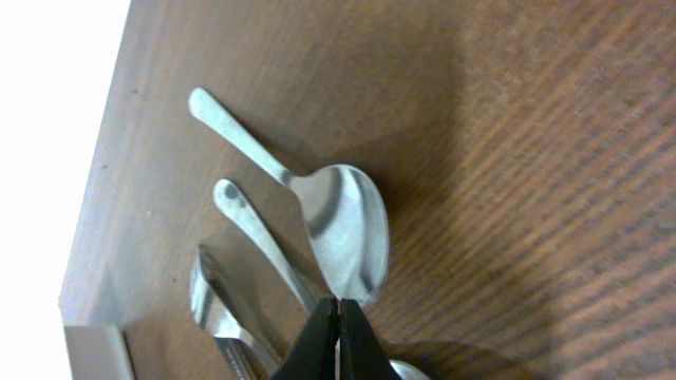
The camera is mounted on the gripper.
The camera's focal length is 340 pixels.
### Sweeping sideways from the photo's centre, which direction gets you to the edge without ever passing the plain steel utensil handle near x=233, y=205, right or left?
right

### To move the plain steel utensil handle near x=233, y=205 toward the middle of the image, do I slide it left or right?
right

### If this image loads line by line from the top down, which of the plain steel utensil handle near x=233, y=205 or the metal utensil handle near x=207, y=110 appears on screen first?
the metal utensil handle

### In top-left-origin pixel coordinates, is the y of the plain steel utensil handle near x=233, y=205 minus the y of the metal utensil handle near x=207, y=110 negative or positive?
positive

